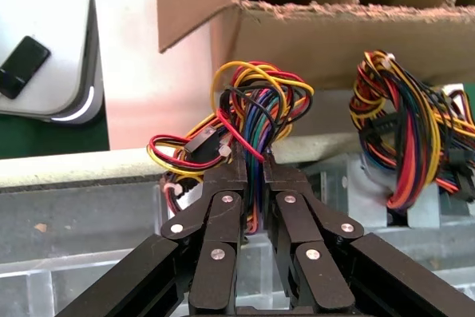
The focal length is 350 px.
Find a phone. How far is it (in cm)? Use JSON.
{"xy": [30, 55], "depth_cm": 91.7}
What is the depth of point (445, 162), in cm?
26.6
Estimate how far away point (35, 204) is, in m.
0.43
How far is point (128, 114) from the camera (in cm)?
53.7
